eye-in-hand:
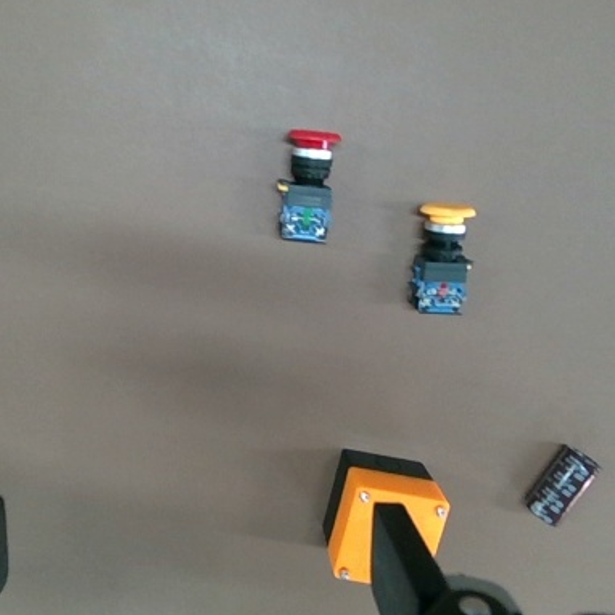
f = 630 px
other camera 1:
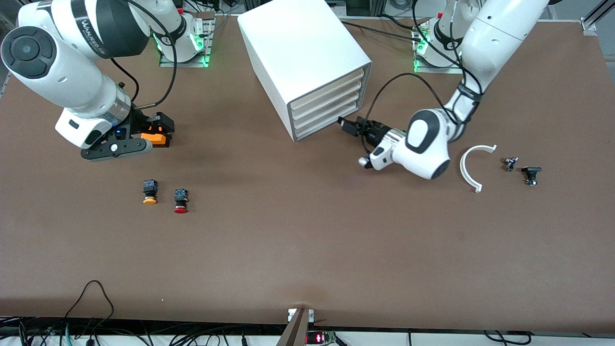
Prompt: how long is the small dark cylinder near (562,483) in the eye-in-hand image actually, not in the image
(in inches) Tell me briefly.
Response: About 2.4 in.

